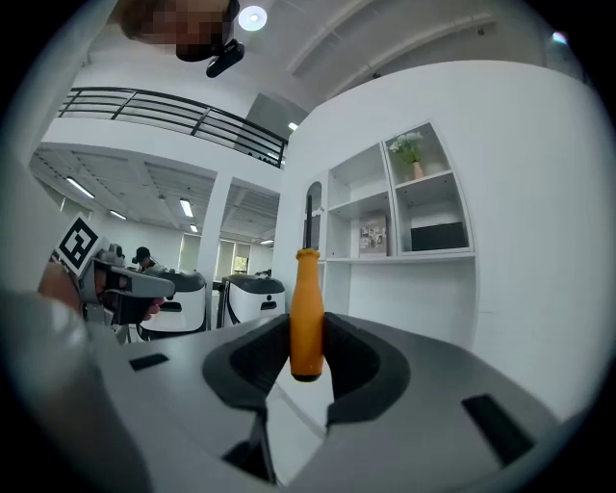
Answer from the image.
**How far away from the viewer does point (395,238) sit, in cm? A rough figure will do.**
That's 55 centimeters.

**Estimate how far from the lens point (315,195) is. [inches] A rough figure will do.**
Point (315,195) sits about 40 inches away.

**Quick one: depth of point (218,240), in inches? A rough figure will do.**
Somewhere near 63 inches.

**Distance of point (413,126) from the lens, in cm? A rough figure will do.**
Looks like 49 centimeters.

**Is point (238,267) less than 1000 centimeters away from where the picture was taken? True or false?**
True

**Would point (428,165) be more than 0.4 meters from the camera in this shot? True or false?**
True

